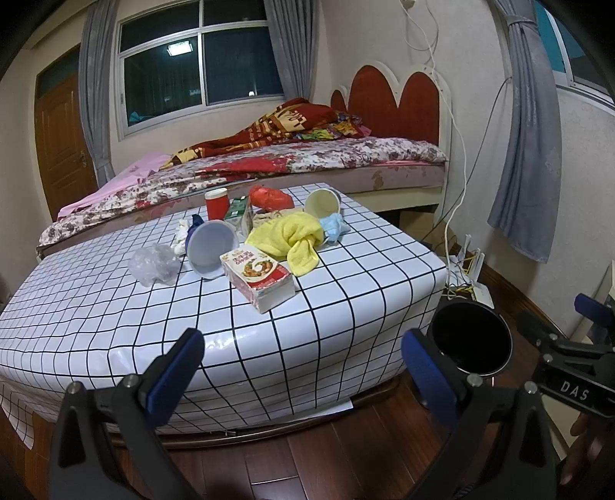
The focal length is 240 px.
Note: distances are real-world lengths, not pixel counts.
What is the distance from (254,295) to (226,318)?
47 mm

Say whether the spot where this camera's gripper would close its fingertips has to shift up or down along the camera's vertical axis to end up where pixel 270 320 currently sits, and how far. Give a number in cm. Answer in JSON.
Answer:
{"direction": "down", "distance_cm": 3.0}

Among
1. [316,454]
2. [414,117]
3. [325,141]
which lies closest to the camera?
[316,454]

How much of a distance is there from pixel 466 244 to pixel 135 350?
1.25 m

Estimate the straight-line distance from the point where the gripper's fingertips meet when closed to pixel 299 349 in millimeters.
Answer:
141

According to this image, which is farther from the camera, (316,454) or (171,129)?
(171,129)

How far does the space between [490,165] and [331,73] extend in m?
1.78

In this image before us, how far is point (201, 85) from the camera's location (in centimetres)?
155.6

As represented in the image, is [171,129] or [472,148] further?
[171,129]

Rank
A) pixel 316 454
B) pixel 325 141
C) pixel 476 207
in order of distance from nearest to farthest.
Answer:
1. pixel 316 454
2. pixel 476 207
3. pixel 325 141

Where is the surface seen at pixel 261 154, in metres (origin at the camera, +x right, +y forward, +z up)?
(-0.171, 0.945, 0.471)

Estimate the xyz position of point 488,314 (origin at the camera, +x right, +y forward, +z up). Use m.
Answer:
(0.485, 0.455, -0.133)

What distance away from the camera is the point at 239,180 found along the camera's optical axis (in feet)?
2.38

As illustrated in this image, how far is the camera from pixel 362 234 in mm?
408

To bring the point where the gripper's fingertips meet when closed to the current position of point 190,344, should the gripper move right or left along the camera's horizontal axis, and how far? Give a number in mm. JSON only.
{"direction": "left", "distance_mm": 49}

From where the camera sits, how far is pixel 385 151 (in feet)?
2.78

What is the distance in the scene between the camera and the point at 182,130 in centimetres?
166.6

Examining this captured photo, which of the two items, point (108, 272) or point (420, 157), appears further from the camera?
point (420, 157)

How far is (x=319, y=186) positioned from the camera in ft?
2.28

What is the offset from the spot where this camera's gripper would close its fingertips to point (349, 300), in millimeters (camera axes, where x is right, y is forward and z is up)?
(58, 141, -11)

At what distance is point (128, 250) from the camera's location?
463mm

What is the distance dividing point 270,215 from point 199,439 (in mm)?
518

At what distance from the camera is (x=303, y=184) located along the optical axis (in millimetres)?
781

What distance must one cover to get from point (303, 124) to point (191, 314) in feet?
4.86

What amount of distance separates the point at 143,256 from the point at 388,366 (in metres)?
0.47

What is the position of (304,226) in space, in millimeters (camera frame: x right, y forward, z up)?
(6, 342, 52)

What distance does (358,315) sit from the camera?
268 millimetres
